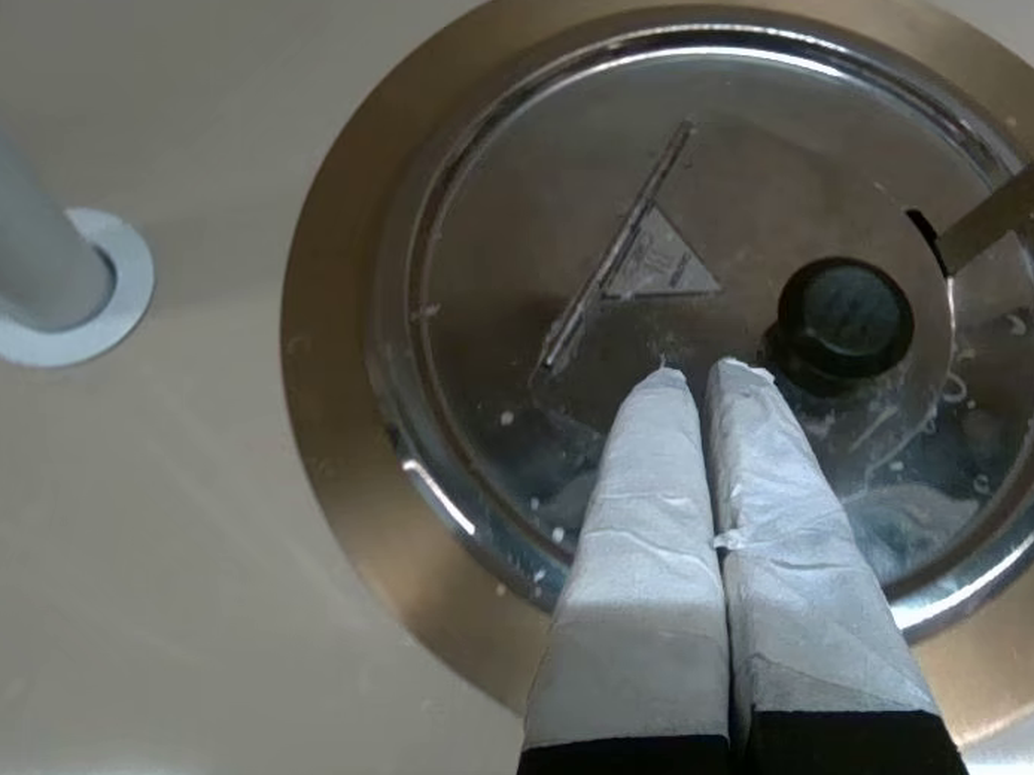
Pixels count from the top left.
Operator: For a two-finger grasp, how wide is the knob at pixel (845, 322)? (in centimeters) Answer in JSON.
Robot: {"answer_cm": 4.8}
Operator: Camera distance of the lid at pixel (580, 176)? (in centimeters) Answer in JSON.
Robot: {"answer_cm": 34.8}
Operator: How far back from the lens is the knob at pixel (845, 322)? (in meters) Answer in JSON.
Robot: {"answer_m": 0.306}
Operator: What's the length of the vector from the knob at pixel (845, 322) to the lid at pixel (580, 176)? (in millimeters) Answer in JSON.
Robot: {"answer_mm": 111}
